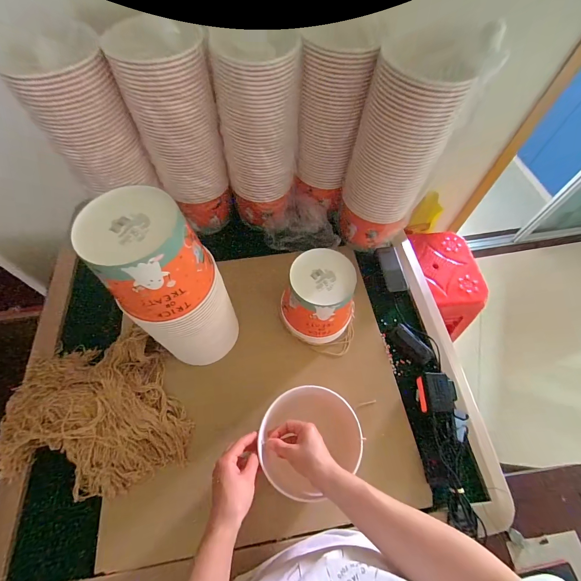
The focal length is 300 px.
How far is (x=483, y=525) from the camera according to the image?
52.4 cm

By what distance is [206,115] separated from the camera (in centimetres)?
57.8

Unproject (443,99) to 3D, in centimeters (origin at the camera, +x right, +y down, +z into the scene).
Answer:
(24.3, -30.4, 47.8)

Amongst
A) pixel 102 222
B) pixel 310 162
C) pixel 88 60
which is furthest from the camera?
pixel 310 162

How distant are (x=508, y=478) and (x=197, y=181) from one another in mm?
1344

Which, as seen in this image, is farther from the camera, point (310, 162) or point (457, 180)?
point (457, 180)

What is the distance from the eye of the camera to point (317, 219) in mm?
814

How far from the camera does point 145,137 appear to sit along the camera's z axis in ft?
1.976

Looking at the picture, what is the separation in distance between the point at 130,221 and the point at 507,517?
79.7 centimetres

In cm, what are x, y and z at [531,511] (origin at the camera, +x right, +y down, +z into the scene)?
(77.0, 70.5, 96.0)

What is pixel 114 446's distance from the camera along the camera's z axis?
54.6 cm

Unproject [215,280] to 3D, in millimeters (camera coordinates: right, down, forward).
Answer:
(-124, -17, 499)

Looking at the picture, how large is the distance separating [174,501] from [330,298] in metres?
0.474

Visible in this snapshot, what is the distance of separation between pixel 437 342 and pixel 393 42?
1.935ft

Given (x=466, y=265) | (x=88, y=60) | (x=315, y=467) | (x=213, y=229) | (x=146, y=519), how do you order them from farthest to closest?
1. (x=466, y=265)
2. (x=213, y=229)
3. (x=146, y=519)
4. (x=88, y=60)
5. (x=315, y=467)

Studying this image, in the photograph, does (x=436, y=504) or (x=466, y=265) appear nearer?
(x=436, y=504)

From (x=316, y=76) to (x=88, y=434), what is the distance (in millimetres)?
763

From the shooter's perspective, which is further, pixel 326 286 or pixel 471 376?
pixel 471 376

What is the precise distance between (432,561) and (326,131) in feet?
2.321

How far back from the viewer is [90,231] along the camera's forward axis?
368 millimetres

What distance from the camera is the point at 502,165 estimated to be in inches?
45.97

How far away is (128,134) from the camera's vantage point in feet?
1.903

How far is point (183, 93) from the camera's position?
0.527 m
